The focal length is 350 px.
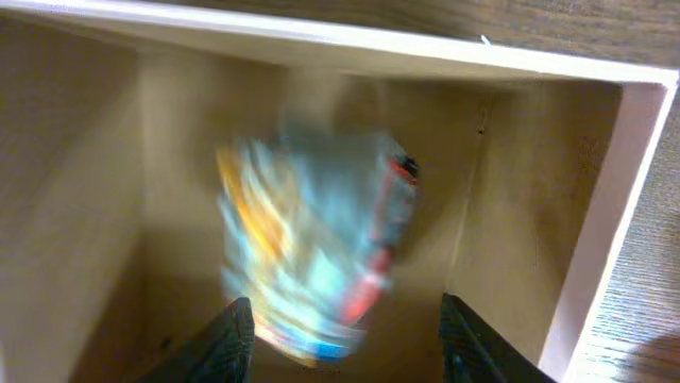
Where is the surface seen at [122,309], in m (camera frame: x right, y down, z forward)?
(-0.120, 0.066, 0.191)

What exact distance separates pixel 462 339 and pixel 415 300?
0.137 meters

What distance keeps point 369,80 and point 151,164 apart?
0.421 ft

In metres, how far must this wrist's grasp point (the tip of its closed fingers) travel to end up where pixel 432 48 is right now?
0.073

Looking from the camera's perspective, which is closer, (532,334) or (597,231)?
(597,231)

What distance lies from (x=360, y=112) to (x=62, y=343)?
17.2cm

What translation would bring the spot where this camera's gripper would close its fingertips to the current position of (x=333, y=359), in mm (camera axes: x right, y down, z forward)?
(-2, 72, 122)

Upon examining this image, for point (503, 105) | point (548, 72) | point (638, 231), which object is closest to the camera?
point (548, 72)

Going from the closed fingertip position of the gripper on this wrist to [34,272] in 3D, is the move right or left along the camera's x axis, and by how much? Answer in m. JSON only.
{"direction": "left", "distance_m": 0.114}

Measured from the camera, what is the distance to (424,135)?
0.181 meters

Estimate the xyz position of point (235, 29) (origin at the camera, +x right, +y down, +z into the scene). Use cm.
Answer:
(-2.4, -3.8, 8.1)

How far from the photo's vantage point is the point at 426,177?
0.610 ft

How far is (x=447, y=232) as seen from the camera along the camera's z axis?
0.193m

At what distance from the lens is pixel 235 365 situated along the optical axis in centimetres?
8.4

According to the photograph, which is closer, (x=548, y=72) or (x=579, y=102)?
(x=548, y=72)

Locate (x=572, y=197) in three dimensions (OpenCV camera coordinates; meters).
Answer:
(0.071, 0.002, 0.104)

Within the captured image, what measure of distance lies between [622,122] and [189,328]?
0.234m

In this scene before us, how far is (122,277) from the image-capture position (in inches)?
7.35

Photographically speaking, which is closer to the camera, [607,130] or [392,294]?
[607,130]

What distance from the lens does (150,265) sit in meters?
0.207

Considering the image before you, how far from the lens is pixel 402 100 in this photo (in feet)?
0.581

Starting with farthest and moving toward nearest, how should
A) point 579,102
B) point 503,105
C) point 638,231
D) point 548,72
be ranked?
1. point 638,231
2. point 503,105
3. point 579,102
4. point 548,72

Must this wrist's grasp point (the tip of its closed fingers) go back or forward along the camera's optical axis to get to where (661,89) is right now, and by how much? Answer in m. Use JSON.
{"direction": "back", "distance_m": 0.018}

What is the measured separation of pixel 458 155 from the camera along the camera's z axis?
0.598 feet

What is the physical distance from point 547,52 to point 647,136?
11.0 cm

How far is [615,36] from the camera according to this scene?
166 mm

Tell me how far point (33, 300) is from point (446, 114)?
0.643 ft
